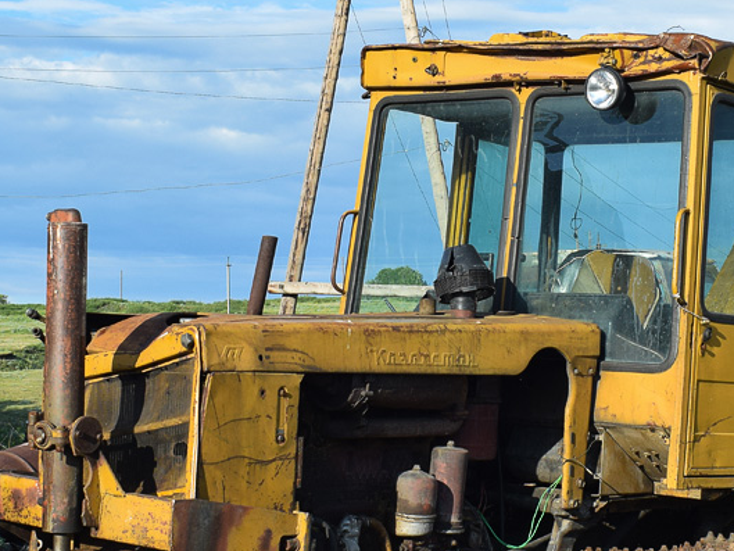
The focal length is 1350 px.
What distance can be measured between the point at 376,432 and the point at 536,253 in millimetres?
1371

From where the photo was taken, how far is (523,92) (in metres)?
6.30

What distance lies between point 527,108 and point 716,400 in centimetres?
160

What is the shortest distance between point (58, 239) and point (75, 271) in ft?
0.41

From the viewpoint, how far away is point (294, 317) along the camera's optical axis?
18.2 feet

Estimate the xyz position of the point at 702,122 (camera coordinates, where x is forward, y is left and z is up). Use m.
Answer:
(5.93, -1.49, 0.68)

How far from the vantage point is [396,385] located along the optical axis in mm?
5376

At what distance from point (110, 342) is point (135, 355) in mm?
286

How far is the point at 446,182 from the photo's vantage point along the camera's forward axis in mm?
6701

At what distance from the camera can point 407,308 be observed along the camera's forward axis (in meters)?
6.55

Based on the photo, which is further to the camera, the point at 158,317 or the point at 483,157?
the point at 483,157

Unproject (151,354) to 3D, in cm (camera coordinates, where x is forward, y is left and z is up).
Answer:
(514, 80, -30)

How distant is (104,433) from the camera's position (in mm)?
5254

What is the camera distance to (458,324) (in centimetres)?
551

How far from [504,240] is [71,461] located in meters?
2.34

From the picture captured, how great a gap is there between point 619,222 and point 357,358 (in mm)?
1613

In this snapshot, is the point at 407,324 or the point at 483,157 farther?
the point at 483,157

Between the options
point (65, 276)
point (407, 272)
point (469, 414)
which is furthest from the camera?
point (407, 272)

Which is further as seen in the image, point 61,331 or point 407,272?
point 407,272

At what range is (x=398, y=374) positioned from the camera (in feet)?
17.5

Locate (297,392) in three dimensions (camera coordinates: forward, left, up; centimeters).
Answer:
(502, 25, -43)

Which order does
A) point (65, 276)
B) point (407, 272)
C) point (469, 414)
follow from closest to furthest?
point (65, 276)
point (469, 414)
point (407, 272)

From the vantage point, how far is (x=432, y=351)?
5.39 m
